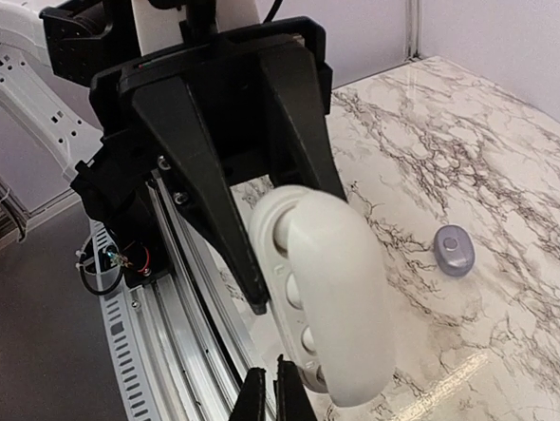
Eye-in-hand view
What's the z-distance of the spot at (242, 194) from the camera?
(a) 96.0 centimeters
(b) 47.9 centimeters
-> (b)
What's the z-distance of the spot at (206, 366) from the camera?
(a) 31.5 centimeters
(b) 19.1 centimeters
(c) 11.6 centimeters
-> (a)
What's the z-distance of the spot at (41, 93) from the camera?
(a) 29.5 centimeters
(b) 14.4 centimeters
-> (a)
What's the z-distance of the spot at (426, 402) from the camera?
(a) 25.6 centimeters
(b) 37.5 centimeters
(c) 12.0 centimeters
(d) 17.5 centimeters
-> (a)
What's the z-distance of the spot at (253, 359) from the camera?
(a) 62.1 centimeters
(b) 31.4 centimeters
-> (b)
What's the z-distance of the spot at (412, 145) from the camera?
(a) 78.6 centimeters
(b) 49.7 centimeters
-> (b)
What's the distance to the spot at (398, 176) from the camera position?
(a) 10.7 centimeters
(b) 5.1 centimeters
(c) 45.6 centimeters
(d) 22.0 centimeters
-> (c)
